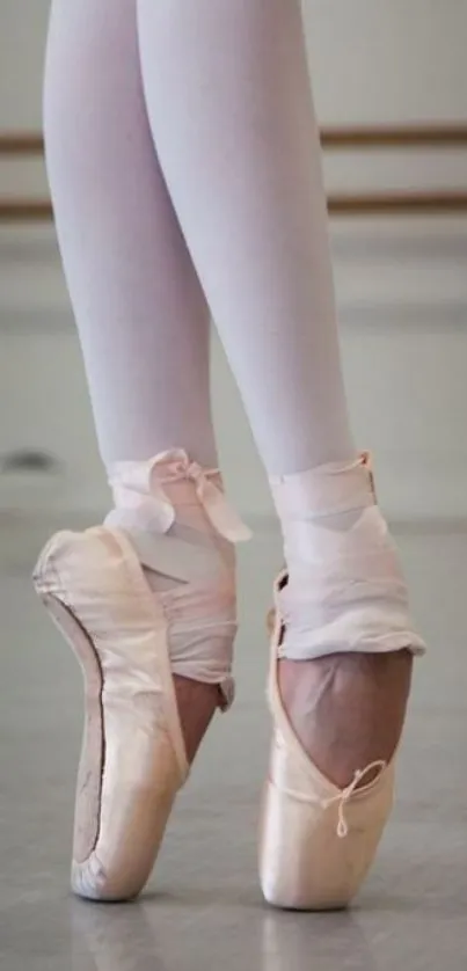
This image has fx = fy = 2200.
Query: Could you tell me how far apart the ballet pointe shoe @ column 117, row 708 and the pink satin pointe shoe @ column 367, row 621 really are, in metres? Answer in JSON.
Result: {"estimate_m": 0.162}
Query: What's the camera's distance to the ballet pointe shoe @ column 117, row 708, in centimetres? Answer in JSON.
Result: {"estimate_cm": 130.2}
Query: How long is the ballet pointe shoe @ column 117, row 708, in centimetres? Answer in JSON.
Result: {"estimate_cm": 21.9}
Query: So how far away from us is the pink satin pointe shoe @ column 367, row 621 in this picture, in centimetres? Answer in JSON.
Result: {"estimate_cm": 125.7}
